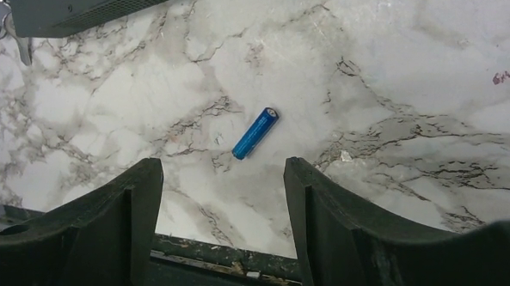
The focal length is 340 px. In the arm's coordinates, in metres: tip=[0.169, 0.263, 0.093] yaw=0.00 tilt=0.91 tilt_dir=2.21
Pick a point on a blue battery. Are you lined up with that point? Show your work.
Blue battery: at (255, 133)
Going straight down, the gripper lands at: (304, 135)
Offset right in the picture ≈ -0.030 m
Offset up in the picture ≈ -0.001 m
Picture right, in the arm's axes = (cos(yaw), sin(yaw)) = (cos(0.00), sin(0.00)) = (1.000, 0.000)
Picture up, in the arm's axes = (-sin(yaw), cos(yaw)) = (0.000, 1.000)
Move = offset right × picture right + offset up × picture up = -0.030 × (1.000, 0.000) + (-0.001) × (0.000, 1.000) = (-0.030, -0.001) m
New position = tip + move = (0.169, 0.263) + (-0.030, -0.001) = (0.139, 0.262) m
Distance to move = √((-0.030)² + (-0.001)²) = 0.030 m
Lined up (within 0.02 m)? 0.030 ≥ 0.02, so no
